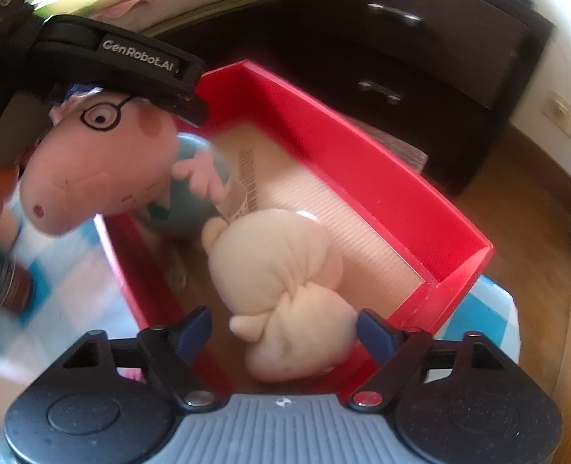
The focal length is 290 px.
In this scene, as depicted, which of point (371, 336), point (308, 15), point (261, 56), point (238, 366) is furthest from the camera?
point (261, 56)

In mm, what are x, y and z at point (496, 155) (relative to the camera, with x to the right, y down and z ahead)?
(676, -257, 711)

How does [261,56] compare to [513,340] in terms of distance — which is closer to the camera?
[513,340]

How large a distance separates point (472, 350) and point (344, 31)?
619mm

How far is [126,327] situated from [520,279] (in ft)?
2.421

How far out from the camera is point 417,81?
0.467 meters

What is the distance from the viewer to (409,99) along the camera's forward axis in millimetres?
512

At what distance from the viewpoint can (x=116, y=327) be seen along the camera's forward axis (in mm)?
180

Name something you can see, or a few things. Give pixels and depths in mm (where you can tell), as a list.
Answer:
- pink pig toy (101, 173)
- beige plush (277, 273)
- red box (358, 165): 215 mm

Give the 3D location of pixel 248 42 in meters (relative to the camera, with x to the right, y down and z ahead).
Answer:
(-0.081, -0.421, 0.528)

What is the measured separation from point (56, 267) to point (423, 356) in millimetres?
286

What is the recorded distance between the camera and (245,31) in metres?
0.501

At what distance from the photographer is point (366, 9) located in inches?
16.14

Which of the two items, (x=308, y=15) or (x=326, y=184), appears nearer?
(x=326, y=184)

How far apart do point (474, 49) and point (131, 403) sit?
577 mm

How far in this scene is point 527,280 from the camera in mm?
491

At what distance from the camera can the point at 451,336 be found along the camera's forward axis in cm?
17.8

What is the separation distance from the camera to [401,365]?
0.222 ft
